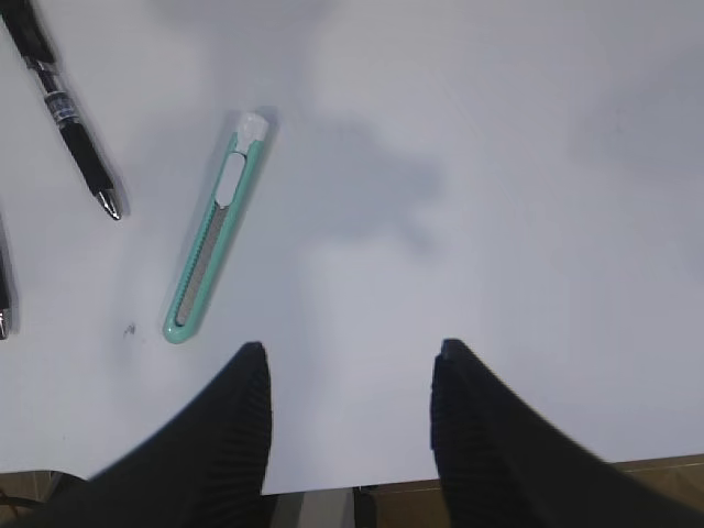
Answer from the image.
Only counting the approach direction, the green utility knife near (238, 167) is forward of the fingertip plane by 173 mm.
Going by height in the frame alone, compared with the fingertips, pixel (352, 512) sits lower.
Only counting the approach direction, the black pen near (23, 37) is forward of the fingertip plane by 206 mm.
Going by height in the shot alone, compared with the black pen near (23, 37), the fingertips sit lower.
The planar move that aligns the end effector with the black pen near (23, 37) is 165 mm to the left and 54 mm up.
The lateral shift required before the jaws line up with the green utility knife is 54 mm to the left.
